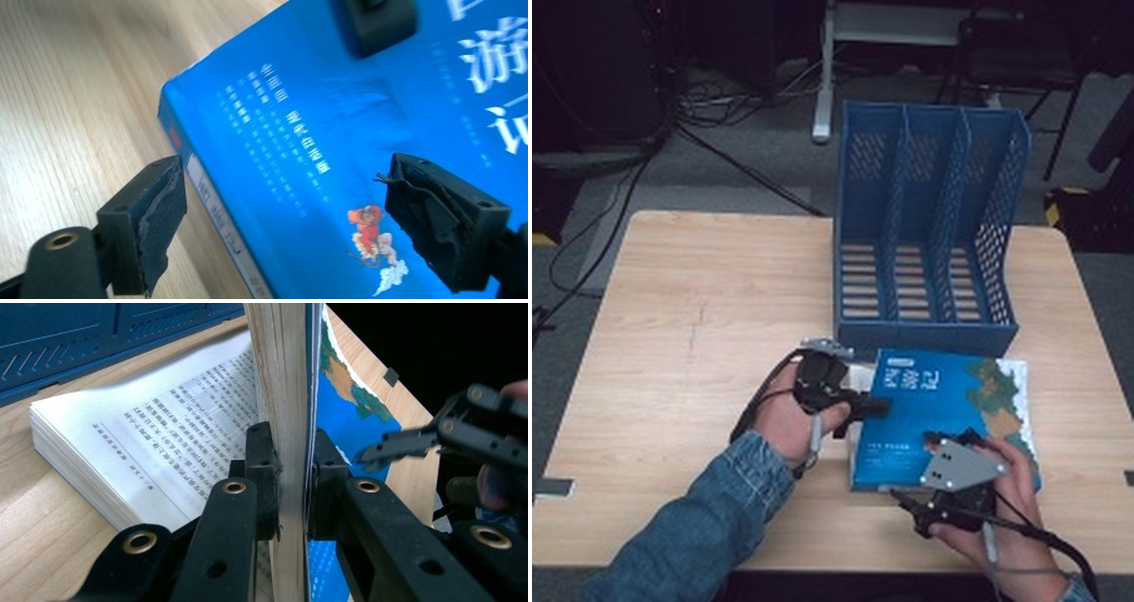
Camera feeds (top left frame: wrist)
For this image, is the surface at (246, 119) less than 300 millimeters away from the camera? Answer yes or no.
Yes.
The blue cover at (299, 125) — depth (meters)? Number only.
0.120
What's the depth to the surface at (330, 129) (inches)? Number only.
4.7
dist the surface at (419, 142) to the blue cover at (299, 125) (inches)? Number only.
2.1
